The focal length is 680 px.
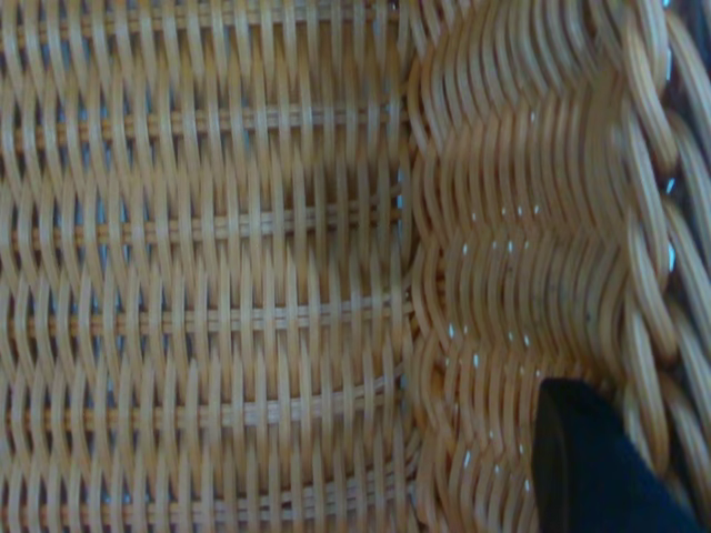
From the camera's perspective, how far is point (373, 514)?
185 mm

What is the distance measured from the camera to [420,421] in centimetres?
17.8
